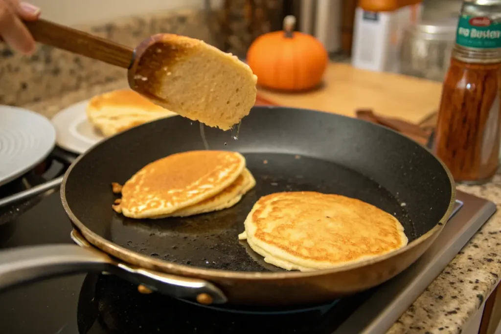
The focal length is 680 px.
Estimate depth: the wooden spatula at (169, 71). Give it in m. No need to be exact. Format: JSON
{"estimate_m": 0.51}

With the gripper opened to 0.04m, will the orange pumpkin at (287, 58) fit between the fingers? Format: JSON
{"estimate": false}

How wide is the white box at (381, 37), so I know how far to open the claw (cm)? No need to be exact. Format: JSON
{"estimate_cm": 7}

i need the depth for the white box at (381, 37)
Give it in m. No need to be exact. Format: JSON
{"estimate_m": 0.86}

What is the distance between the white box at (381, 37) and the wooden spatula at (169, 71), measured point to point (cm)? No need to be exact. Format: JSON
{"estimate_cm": 42}

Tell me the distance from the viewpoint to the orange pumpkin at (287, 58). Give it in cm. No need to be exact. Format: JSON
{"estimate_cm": 80}

